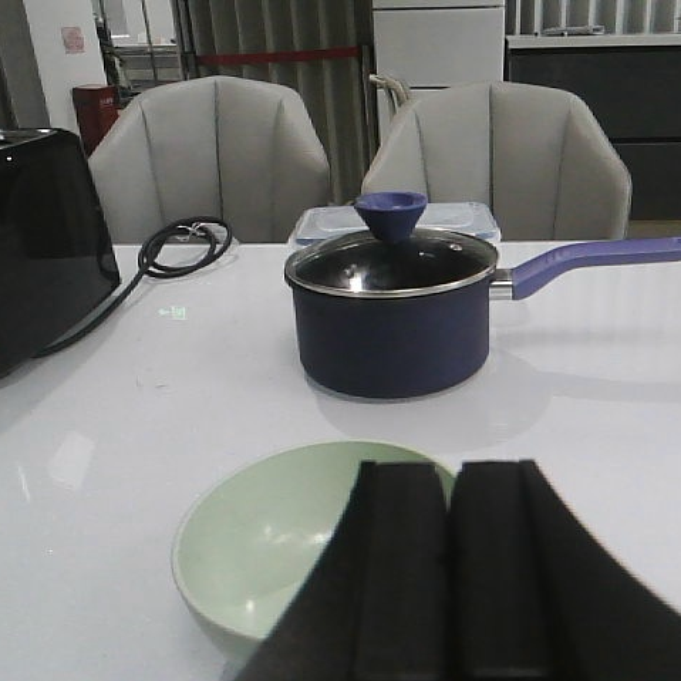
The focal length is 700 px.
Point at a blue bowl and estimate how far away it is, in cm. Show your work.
Position in the image: (390, 213)
Edge pixels: (361, 217), (420, 217)
Size in the image = 420 - 361 = 59 px
Physical size ≈ 4.6 cm
Depth = focal length · physical size / size in the image = 700 · 4.6 / 59 = 54.6 cm
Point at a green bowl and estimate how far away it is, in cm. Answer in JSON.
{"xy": [250, 539], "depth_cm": 37.8}
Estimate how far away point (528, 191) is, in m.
1.34
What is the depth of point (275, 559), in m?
0.39
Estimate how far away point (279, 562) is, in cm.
38.5
